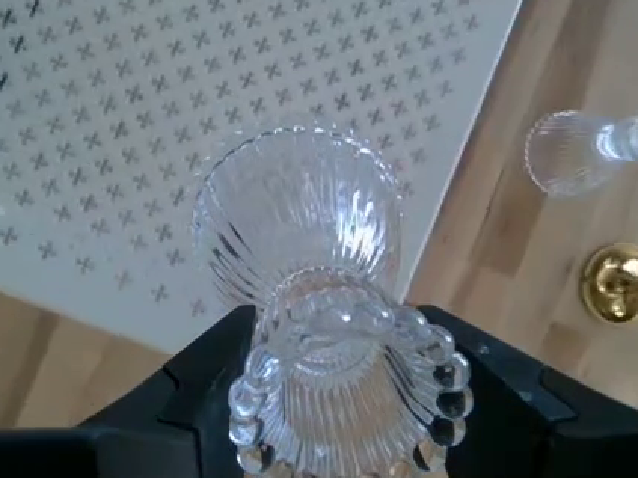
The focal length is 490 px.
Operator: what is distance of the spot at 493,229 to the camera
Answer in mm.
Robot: 398mm
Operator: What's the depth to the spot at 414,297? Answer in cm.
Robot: 39.0cm
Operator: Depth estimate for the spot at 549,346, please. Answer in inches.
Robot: 16.2in
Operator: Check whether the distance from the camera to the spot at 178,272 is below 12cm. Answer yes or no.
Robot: no
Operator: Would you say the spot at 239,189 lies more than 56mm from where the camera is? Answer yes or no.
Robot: yes
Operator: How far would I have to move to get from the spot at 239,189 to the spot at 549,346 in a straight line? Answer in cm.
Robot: 36.9cm
